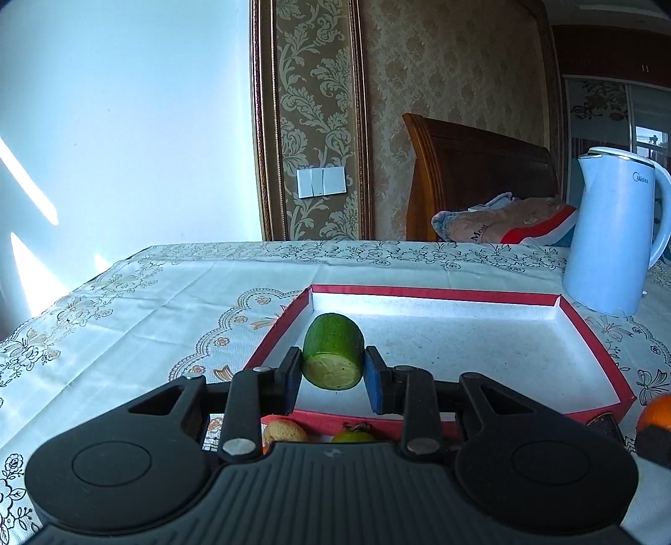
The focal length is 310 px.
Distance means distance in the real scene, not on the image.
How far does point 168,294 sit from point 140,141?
1.818 feet

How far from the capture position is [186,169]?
2.592ft

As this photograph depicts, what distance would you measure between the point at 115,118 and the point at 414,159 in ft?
3.752

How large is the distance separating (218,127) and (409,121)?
29.66 inches

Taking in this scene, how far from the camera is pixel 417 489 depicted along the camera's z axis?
47 mm

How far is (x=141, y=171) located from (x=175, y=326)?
61.9 centimetres

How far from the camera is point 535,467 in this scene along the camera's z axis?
46mm

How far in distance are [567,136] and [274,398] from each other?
12.108ft

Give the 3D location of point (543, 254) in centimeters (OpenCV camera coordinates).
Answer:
(43.7, -5.1, 54.3)

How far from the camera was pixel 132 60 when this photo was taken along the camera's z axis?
59.3cm

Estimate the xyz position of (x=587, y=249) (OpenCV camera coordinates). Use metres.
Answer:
(0.370, -0.044, 0.342)

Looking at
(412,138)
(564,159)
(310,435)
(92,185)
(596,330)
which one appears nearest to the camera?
(310,435)

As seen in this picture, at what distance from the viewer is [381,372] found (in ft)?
0.355

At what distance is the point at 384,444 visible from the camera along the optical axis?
0.060m

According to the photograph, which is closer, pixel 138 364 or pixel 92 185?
pixel 138 364

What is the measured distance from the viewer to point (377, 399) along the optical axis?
10.6 cm

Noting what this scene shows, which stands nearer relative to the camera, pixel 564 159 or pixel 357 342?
pixel 357 342

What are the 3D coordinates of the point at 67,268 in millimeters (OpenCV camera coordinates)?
(-775, -32, 677)

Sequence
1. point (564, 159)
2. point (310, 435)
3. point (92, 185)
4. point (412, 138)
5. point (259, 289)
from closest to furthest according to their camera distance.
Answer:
1. point (310, 435)
2. point (259, 289)
3. point (92, 185)
4. point (412, 138)
5. point (564, 159)

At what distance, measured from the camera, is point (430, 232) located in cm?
120.5

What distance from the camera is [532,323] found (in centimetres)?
31.9

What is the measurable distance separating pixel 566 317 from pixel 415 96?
3.941 ft

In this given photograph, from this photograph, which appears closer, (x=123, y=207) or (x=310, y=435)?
(x=310, y=435)
